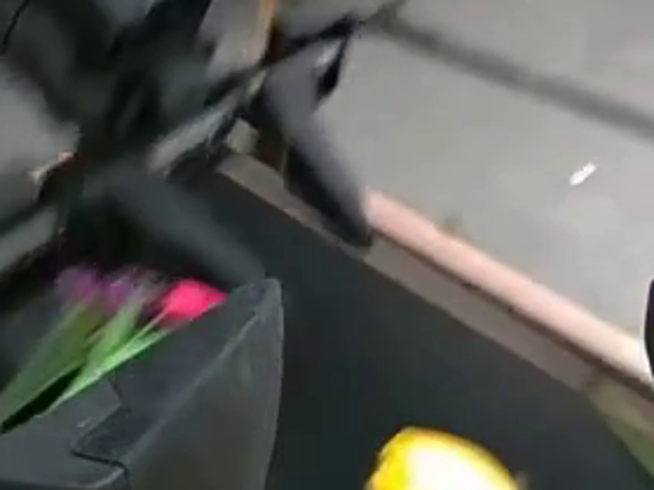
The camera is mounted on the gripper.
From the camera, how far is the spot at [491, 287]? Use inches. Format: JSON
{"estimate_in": 26.1}
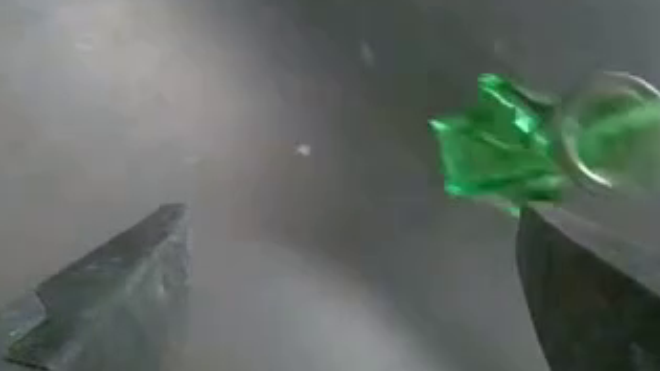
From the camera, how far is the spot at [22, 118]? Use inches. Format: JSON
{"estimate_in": 12.6}
